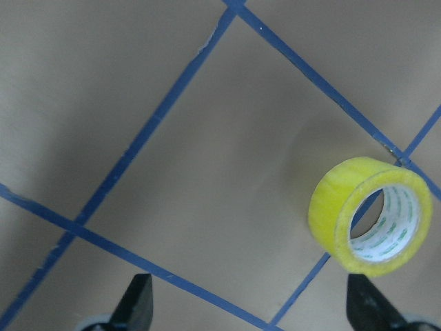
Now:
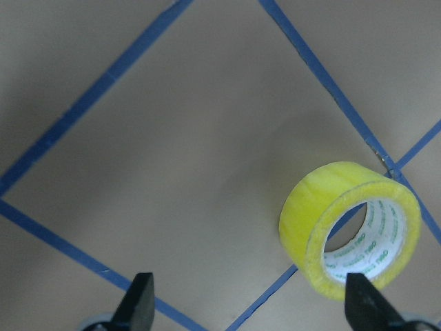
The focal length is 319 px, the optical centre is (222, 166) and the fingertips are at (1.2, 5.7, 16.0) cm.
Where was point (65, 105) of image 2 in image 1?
[124, 146]
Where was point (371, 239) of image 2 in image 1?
[391, 221]
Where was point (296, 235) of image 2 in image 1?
[324, 226]
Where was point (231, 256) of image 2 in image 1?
[270, 252]
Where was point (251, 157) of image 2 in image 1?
[276, 164]
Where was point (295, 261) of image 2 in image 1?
[326, 249]
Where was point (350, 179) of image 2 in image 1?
[363, 172]
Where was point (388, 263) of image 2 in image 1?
[408, 239]
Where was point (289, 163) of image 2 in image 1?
[309, 165]
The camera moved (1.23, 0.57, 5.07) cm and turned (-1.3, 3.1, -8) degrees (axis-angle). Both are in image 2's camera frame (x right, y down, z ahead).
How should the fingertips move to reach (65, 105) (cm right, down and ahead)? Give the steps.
Match in image 1: (124, 146)
Lens distortion: small
With the camera's turn undone = (124, 146) rotated by (1.3, -3.1, 8) degrees = (109, 123)
Parallax in x = 109 - 65 = 44 px
Pixels from centre = 109 - 222 = -113 px
Depth = (focal length * move right - pixels from centre * move ahead) / parallax = (319 * 1.23 - (-113) * 5.07) / 44 = (392.37 - (-572.91)) / 44 = 965.28 / 44 = 21.9 cm
Right of the camera = (x - centre x) * depth / focal length = (65 - 222) * 21.9 / 319 = -10.8 cm
Down from the camera = (y - centre y) * depth / focal length = (105 - 166) * 21.9 / 319 = -4.2 cm
Offset = (right, down, depth) - fingertips = (-10.8, -4.2, 21.9) - (1.2, 5.7, 16.0) = (-12.0, -9.9, 5.9) cm
Would the fingertips close on that exact spot? no
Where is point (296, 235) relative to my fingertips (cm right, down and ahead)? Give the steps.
Match in image 1: (324, 226)
Lens distortion: small
With the camera's turn undone = (324, 226) rotated by (1.3, -3.1, 8) degrees = (296, 230)
Parallax in y = 230 - 235 = -5 px, too small to triangulate
Depth by eye ~ 25.6 cm
Right of the camera = (x - centre x) * depth / focal length = (296 - 222) * 25.6 / 319 = 5.9 cm
Down from the camera = (y - centre y) * depth / focal length = (235 - 166) * 25.6 / 319 = 5.5 cm
Offset = (right, down, depth) - fingertips = (5.9, 5.5, 25.6) - (1.2, 5.7, 16.0) = (4.7, -0.2, 9.6) cm
Would the fingertips close on that exact spot? no
